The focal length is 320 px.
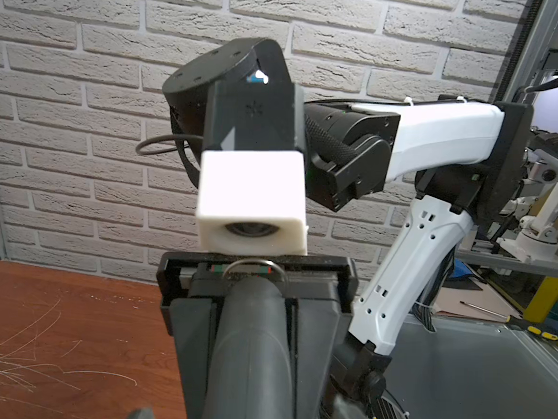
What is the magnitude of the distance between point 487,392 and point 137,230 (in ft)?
2.464

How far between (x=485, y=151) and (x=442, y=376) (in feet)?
1.405

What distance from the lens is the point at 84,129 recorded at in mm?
624

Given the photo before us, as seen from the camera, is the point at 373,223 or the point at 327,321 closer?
the point at 327,321

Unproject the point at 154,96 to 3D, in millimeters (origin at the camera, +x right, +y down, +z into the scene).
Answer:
(-241, -201, 611)

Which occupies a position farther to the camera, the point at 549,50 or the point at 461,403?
the point at 549,50

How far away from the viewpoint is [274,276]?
0.154 m

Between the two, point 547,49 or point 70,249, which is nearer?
point 547,49

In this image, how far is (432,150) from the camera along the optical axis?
0.315 meters

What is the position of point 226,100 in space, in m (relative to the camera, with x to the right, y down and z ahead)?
(-0.017, -0.032, 0.105)

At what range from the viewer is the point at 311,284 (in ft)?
0.498

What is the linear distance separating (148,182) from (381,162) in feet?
1.768

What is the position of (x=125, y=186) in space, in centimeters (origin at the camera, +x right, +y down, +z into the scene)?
(-33.1, -4.6, 66.4)

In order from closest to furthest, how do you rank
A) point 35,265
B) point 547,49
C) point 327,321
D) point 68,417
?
point 327,321
point 68,417
point 547,49
point 35,265

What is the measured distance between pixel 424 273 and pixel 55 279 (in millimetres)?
690

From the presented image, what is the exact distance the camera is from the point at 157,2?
0.563 meters

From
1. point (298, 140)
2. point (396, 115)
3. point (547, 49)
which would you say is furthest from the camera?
point (547, 49)

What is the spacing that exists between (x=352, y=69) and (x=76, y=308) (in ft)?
2.178

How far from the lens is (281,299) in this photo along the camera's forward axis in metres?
0.139

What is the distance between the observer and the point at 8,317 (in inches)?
20.17

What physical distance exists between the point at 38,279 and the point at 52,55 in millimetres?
413

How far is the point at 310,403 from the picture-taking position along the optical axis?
12.7 cm

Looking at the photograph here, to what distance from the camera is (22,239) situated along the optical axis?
0.697 metres
